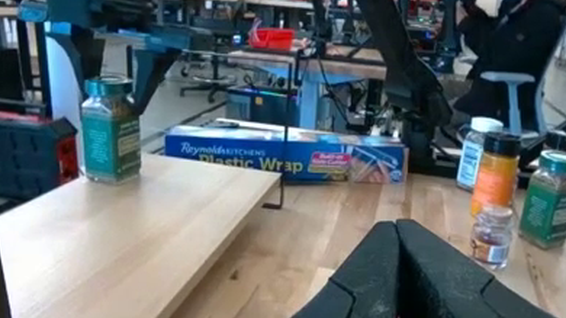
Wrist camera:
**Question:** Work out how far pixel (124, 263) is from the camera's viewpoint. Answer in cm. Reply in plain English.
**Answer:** Pixel (124, 263) sits 37.9 centimeters from the camera.

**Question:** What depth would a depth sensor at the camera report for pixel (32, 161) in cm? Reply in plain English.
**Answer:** The distance from the camera to pixel (32, 161) is 241.4 centimeters.

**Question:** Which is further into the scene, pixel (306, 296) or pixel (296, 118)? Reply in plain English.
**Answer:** Between pixel (296, 118) and pixel (306, 296), the one that lies farther from the camera is pixel (296, 118).

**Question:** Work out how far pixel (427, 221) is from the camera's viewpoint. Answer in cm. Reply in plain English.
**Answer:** Measured from the camera, pixel (427, 221) is 57.0 centimeters away.

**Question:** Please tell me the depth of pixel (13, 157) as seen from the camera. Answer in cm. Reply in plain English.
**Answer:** Pixel (13, 157) sits 242.9 centimeters from the camera.

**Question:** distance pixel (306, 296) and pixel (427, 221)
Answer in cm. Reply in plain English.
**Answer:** The direct distance between pixel (306, 296) and pixel (427, 221) works out to 22.5 centimeters.

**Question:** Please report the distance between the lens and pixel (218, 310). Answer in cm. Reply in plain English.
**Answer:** The range from the camera to pixel (218, 310) is 39.6 centimeters.

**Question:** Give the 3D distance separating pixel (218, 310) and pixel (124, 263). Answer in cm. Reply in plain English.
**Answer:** The real-world distance between pixel (218, 310) and pixel (124, 263) is approximately 8.3 centimeters.

